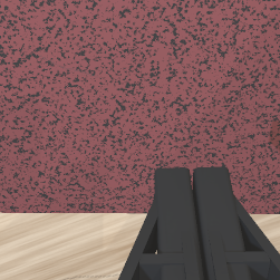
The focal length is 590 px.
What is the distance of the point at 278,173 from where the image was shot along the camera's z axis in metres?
0.196

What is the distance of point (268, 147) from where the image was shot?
0.190m

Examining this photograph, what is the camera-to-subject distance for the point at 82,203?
201mm

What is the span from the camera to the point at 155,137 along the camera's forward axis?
0.185 meters

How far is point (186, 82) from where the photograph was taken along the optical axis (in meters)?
0.173
